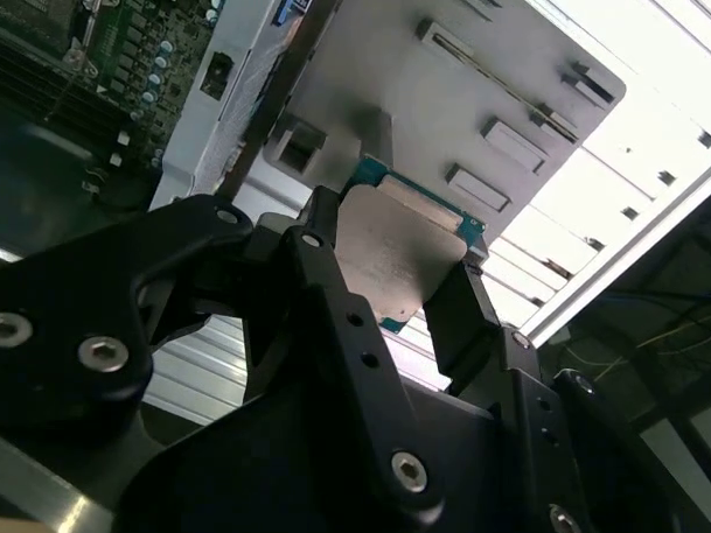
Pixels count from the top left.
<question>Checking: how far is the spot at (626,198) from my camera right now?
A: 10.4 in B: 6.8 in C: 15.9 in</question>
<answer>C</answer>
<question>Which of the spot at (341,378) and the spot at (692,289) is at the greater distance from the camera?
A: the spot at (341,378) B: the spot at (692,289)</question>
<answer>B</answer>
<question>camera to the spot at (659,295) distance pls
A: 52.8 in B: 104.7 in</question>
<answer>A</answer>
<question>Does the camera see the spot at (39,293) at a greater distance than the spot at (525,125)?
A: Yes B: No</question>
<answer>B</answer>
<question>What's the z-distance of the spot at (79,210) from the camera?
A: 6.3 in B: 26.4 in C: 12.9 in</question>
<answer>C</answer>
